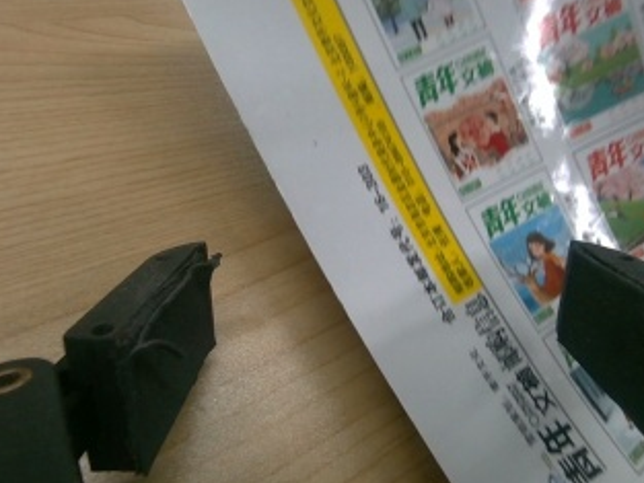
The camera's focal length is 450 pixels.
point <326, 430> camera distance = 10.6 cm.
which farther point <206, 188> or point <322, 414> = Point <206, 188>.
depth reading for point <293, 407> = 10.7 cm.
